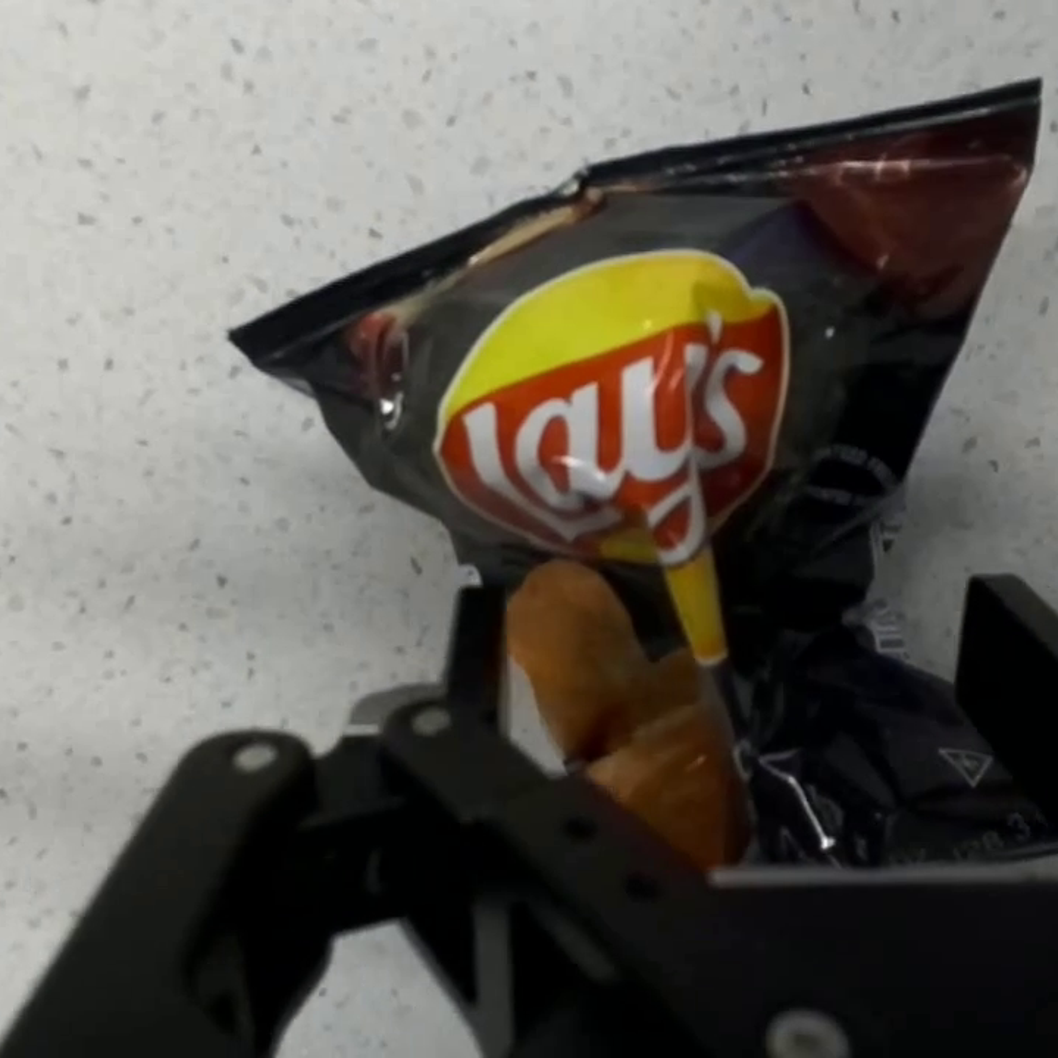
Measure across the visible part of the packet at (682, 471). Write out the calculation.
Actual span ≈ 9.6 cm
Edges: (625, 160), (739, 773)
Apparent span = √((739 − 625)² + (773 − 160)²) = 624 px
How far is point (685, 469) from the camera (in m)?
0.138
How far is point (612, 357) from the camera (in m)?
0.142
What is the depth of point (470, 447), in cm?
15.4
